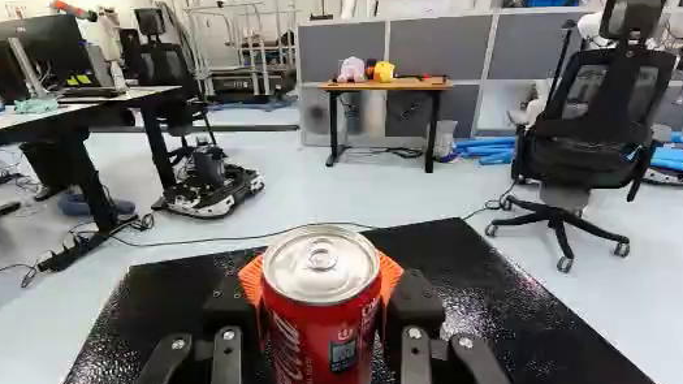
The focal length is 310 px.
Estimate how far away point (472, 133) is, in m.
2.98
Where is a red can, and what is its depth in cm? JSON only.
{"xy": [323, 279], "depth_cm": 13.8}
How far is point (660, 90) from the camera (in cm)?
121.8
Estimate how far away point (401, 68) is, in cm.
279.6
